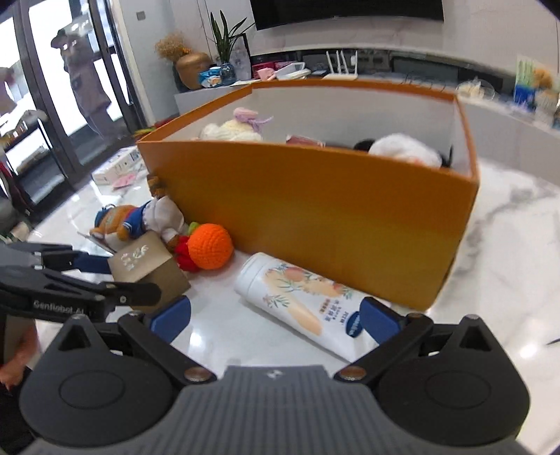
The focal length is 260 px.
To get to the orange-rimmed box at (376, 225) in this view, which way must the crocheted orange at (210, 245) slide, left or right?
right
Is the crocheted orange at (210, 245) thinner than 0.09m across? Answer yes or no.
yes
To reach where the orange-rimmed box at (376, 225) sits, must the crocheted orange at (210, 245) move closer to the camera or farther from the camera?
closer
